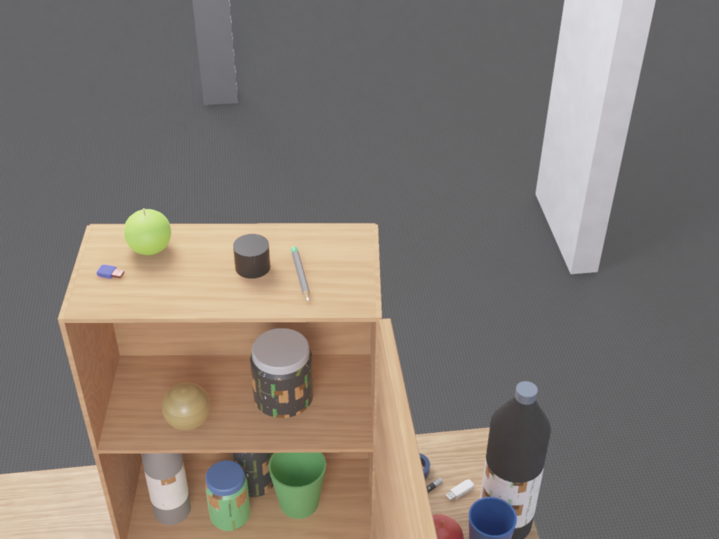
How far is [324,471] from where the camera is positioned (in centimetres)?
155.1

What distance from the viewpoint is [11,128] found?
3.614 m

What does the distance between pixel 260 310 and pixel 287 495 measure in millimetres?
435

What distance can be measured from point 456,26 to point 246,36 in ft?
2.909

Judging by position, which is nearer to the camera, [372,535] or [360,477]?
[372,535]

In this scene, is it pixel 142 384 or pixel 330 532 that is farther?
pixel 330 532

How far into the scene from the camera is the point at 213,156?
3.486 metres

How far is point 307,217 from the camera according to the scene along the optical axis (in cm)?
322.6

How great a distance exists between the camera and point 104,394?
1430 mm

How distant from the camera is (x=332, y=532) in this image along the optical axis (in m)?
1.581

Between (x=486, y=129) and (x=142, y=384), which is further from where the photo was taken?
(x=486, y=129)

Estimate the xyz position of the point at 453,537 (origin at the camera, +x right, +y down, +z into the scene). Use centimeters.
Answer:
(14.2, 40.7, 151.2)

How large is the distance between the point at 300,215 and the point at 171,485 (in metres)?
1.778

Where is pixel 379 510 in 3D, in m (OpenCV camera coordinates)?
(0.028, 0.338, 1.400)

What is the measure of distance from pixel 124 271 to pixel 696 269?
219.7cm

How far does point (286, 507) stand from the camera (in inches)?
62.28

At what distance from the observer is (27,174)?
3.396m
